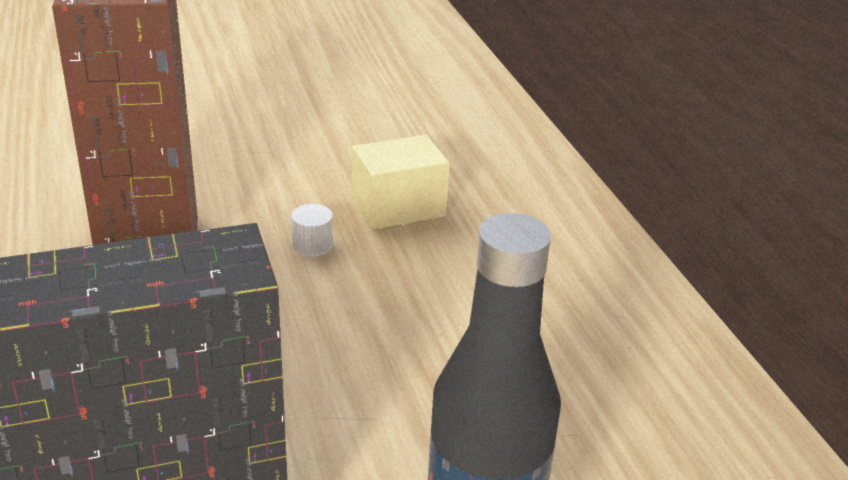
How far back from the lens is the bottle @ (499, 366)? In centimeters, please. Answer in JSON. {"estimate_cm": 45.2}
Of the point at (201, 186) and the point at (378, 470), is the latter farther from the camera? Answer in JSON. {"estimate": false}
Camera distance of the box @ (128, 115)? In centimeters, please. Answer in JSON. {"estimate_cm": 70.9}
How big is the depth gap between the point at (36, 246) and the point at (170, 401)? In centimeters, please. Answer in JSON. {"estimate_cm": 32.2}
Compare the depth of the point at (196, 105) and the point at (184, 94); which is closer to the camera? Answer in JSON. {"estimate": "point at (184, 94)"}
